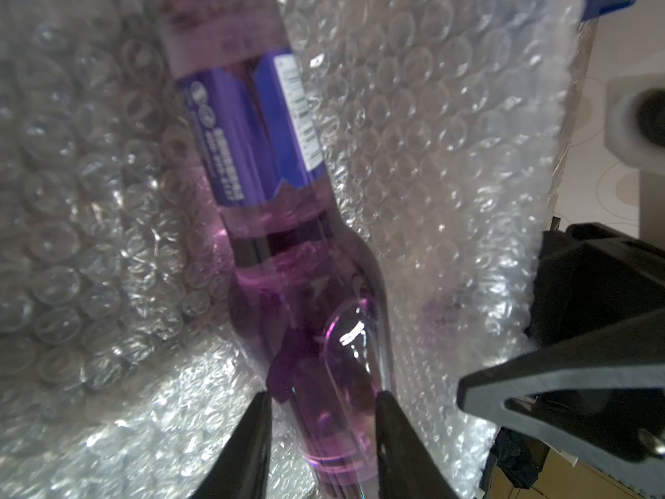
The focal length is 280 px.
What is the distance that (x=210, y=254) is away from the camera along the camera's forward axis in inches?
3.92

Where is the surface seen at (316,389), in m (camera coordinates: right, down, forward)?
(-0.005, 0.037, 0.079)

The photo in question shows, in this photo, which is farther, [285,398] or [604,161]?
[604,161]

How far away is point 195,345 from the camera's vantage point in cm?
10.5

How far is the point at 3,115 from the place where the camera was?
58 mm

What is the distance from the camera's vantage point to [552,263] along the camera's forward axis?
0.439 ft

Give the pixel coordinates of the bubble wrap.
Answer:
(444, 172)

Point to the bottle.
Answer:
[297,258]

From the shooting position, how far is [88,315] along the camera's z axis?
7.9cm

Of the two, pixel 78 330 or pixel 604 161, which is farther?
pixel 604 161

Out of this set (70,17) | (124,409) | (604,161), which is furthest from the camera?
(604,161)

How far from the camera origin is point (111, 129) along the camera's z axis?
2.81 inches

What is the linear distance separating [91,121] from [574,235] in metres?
0.20

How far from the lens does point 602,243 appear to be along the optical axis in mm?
135

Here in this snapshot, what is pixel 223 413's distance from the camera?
122 mm

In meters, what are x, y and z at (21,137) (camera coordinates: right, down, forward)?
(-0.071, -0.024, 0.061)

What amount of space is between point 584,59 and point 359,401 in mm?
534

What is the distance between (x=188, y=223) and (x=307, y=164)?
50mm

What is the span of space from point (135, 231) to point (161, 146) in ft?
0.08
